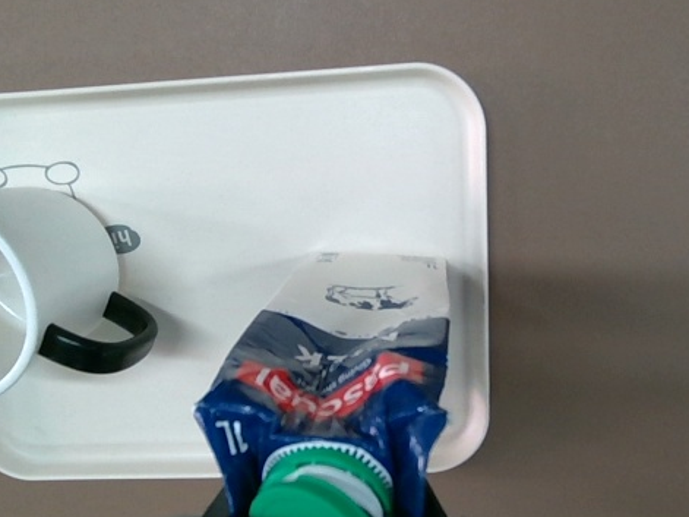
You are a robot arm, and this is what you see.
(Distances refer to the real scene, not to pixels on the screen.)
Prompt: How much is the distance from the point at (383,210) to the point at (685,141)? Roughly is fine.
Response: Measured point to point, the point at (383,210) and the point at (685,141) are 6 inches apart.

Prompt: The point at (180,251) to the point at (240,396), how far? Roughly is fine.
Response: Going straight from the point at (180,251) to the point at (240,396) covers 8 inches.

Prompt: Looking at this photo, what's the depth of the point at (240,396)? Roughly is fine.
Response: The camera's distance to the point at (240,396) comes out to 5 inches.

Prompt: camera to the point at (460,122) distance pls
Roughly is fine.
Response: Relative to the camera, the point at (460,122) sits at a depth of 11 inches.

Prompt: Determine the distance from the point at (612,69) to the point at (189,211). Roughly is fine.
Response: A string stretched from the point at (612,69) to the point at (189,211) would measure 9 inches.

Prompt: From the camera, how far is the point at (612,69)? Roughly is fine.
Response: The distance from the camera to the point at (612,69) is 11 inches.

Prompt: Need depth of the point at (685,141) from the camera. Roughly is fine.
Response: From the lens, the point at (685,141) is about 11 inches away.

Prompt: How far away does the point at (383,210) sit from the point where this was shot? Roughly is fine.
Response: The scene depth at the point at (383,210) is 12 inches.

